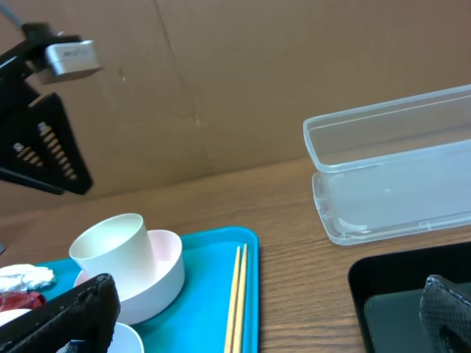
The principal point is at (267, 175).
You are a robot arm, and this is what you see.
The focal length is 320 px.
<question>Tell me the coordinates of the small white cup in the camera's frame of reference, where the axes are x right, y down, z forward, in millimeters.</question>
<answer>-155, 79, 307</answer>
